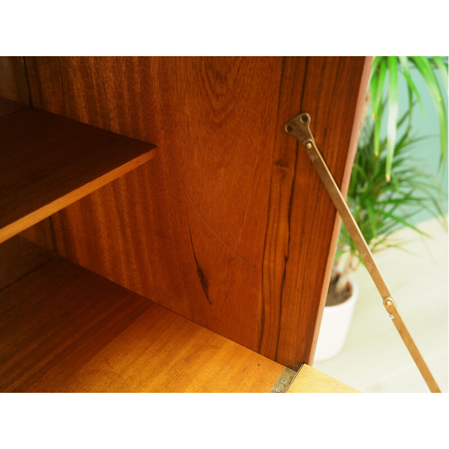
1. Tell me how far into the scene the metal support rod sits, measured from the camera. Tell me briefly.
The camera is 0.731 m from the metal support rod.
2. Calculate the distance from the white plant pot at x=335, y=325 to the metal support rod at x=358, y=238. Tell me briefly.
0.657 m or so.
